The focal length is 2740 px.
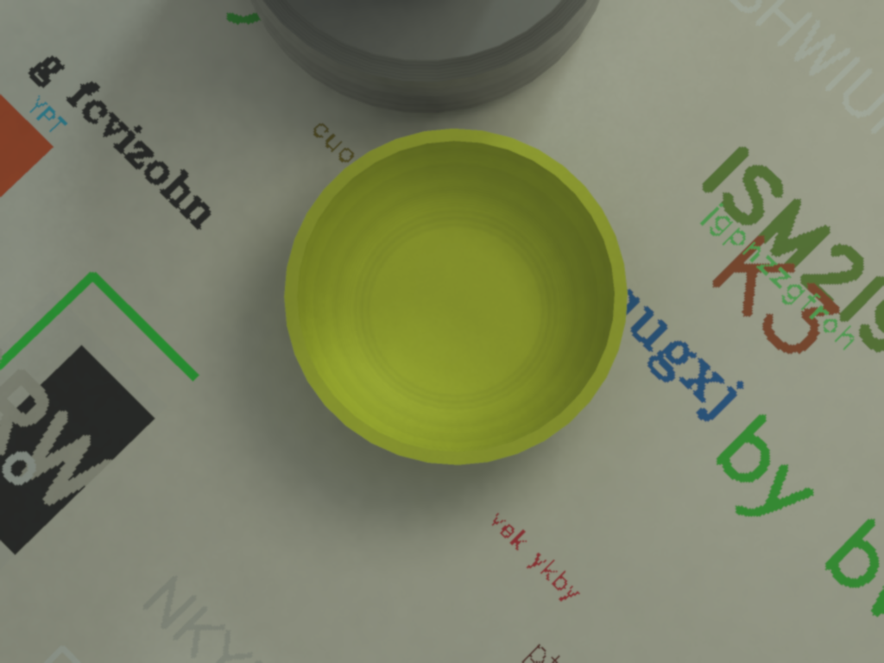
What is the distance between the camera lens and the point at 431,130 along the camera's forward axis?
641 mm

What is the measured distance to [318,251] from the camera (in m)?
0.642

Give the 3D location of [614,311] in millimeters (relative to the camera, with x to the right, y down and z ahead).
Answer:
(40, -5, 633)

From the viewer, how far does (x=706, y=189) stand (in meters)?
0.662

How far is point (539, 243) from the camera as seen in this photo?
0.653 m

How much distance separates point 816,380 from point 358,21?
0.138 metres

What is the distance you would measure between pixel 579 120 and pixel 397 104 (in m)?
0.045

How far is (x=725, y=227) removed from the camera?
2.165 feet

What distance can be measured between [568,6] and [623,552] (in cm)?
12.8

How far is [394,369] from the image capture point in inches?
25.55

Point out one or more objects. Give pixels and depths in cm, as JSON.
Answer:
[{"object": "bowl", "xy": [456, 296], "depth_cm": 65.2}]

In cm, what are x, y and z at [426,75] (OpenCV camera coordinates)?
(-0.4, -5.9, 63.3)

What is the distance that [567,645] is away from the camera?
64.1 centimetres

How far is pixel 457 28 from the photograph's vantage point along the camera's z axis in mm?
632
